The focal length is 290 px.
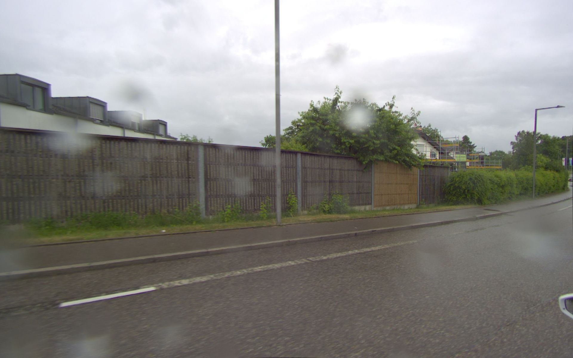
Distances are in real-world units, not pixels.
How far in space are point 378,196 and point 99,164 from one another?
11965 mm

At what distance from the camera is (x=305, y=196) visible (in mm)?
11296

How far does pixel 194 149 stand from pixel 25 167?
394 centimetres

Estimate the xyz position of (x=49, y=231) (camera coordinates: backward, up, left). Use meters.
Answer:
(-6.78, -1.12, 5.51)

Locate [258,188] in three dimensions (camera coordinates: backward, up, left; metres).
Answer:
(-10.15, -0.23, 1.03)

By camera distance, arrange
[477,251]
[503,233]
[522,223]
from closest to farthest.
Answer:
[477,251] < [503,233] < [522,223]

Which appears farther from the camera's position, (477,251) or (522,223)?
(522,223)

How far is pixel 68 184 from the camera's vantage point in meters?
7.37

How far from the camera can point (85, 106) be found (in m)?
19.5

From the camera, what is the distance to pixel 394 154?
1529 cm

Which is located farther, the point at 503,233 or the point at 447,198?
the point at 447,198

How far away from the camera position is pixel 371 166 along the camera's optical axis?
47.1 feet

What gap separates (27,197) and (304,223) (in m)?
7.06

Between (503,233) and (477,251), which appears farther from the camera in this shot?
(503,233)

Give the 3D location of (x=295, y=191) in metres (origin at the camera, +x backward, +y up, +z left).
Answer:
(-11.01, -0.38, -0.27)

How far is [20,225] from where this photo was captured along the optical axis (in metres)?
6.92

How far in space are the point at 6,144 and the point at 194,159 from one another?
13.9 feet

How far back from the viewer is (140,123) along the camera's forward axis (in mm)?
26030

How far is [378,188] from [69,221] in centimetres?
1253

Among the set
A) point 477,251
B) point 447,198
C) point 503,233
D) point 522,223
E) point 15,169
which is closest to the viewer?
point 477,251

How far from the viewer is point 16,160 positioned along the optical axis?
6851 mm

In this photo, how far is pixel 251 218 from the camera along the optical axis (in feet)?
30.7

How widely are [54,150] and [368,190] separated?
39.1ft
